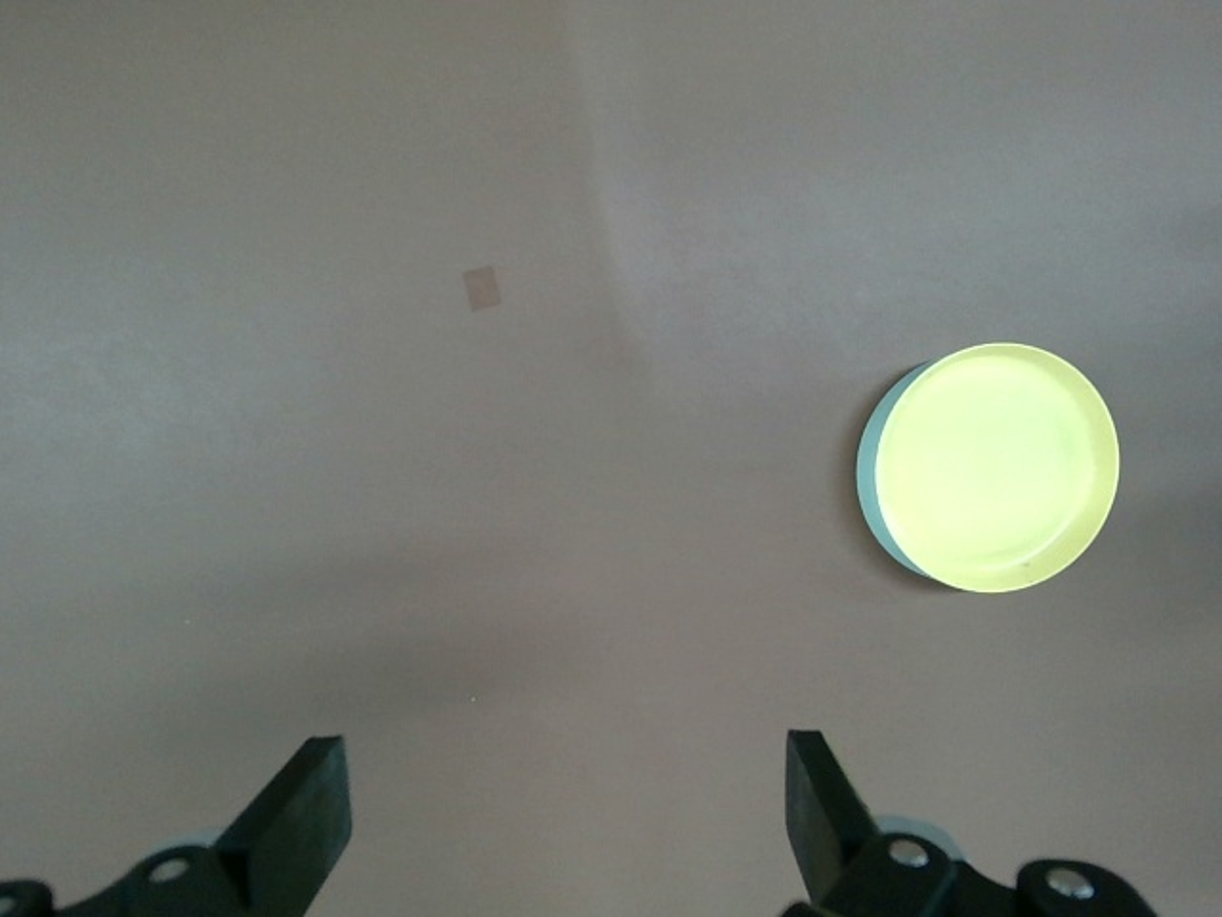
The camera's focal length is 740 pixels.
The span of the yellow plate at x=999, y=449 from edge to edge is 18.4 cm.
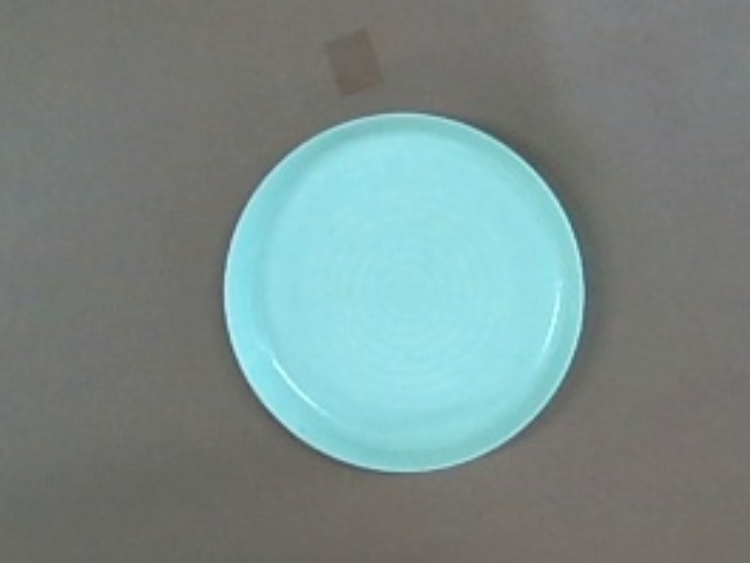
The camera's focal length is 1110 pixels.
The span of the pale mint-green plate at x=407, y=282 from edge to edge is 18.7 cm.
